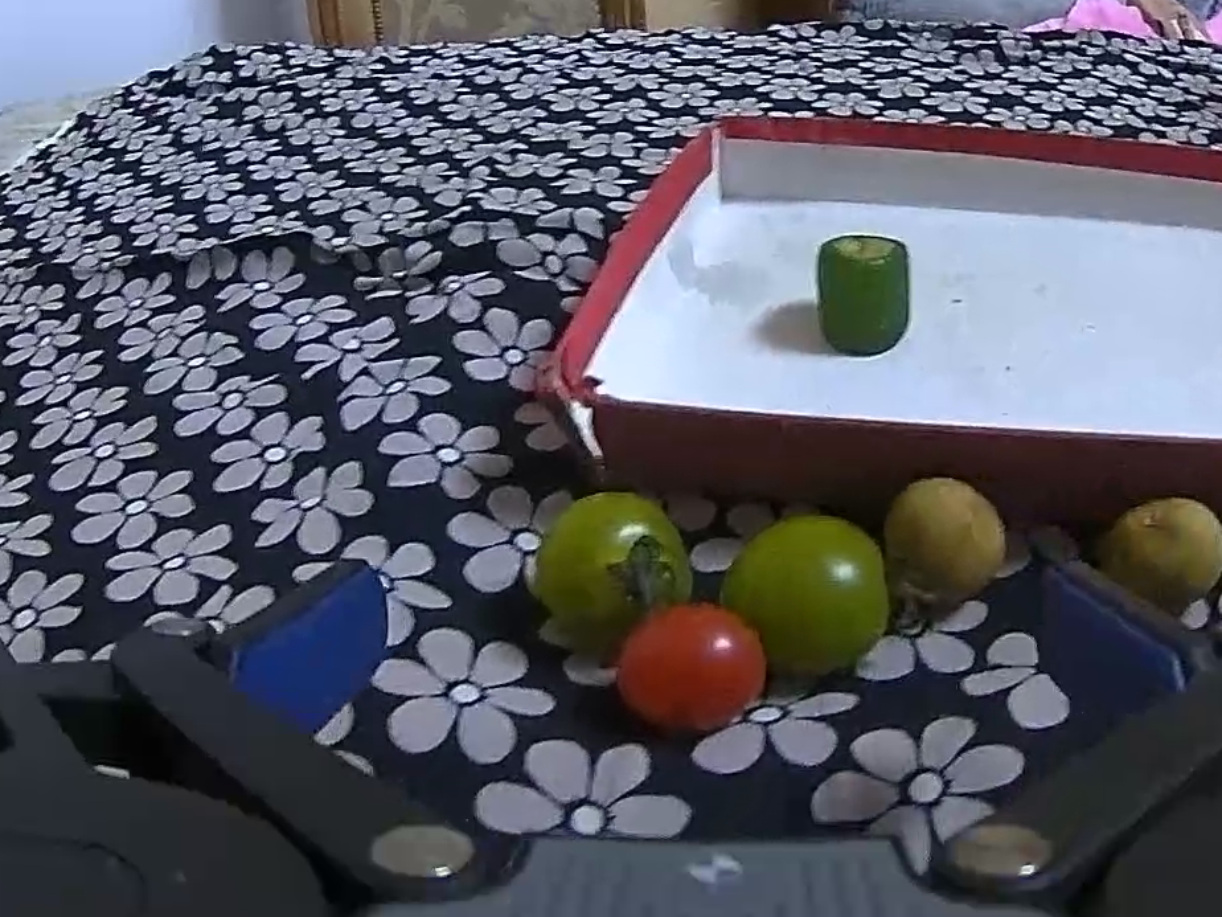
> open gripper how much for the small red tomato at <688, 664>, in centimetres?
2.8 cm or so.
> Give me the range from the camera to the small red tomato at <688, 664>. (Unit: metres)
Estimated at 0.174 m.
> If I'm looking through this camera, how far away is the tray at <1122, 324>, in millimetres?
Roughly 308 mm from the viewpoint.
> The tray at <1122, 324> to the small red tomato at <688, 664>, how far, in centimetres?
About 20.5 cm apart.
